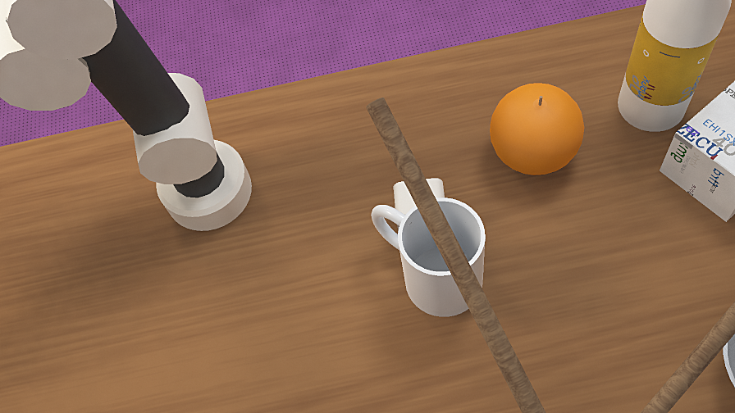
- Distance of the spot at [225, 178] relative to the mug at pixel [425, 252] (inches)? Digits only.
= 7.4
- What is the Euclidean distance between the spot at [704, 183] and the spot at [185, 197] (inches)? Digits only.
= 17.3
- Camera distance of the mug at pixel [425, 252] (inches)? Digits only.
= 25.9
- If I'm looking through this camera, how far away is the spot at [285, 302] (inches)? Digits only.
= 25.8
